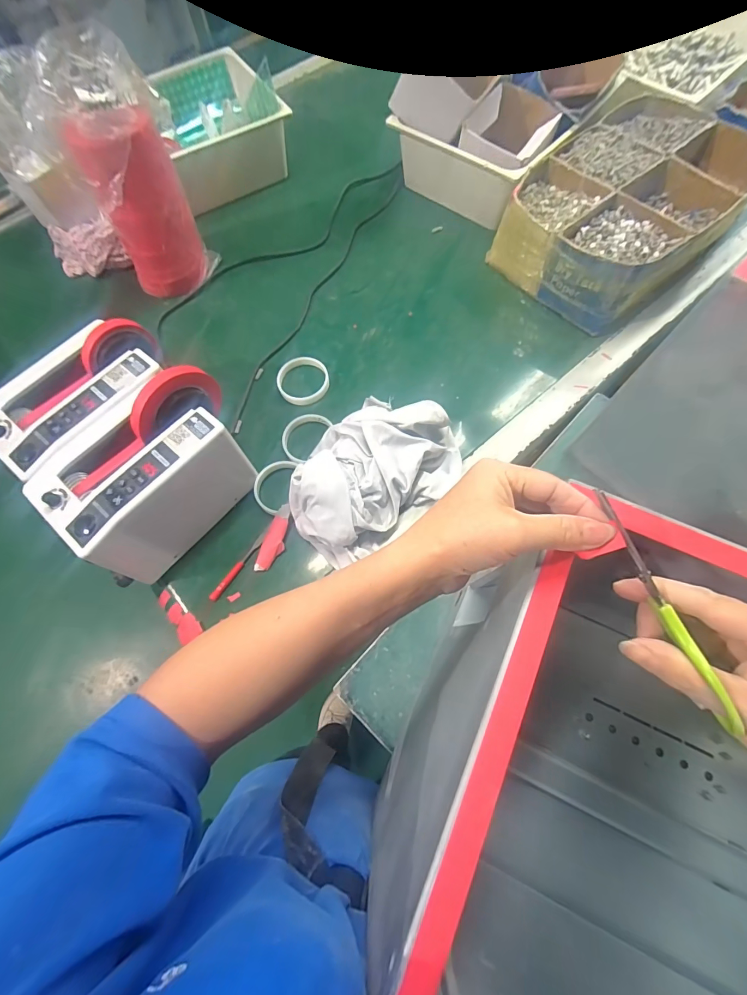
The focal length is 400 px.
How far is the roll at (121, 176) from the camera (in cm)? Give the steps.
Edge pixels: (47, 33), (208, 277)
Real size ≈ 46.1 cm
Size in pixels = √((208 − 47)² + (277 − 33)²) = 292 px
Depth = focal length × real size / size in pixels = 400 × 46.1 / 292 = 63.2 cm
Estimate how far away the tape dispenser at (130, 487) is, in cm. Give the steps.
Edge pixels: (52, 529), (218, 385)
Real size ≈ 28.8 cm
Size in pixels = √((218 − 52)² + (529 − 385)²) = 220 px
Depth = focal length × real size / size in pixels = 400 × 28.8 / 220 = 52.4 cm
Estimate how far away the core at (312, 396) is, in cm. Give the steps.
Edge pixels: (275, 381), (330, 381)
Real size ≈ 8.9 cm
Size in pixels = 330 − 275 = 55 px
Depth = focal length × real size / size in pixels = 400 × 8.9 / 55 = 64.7 cm
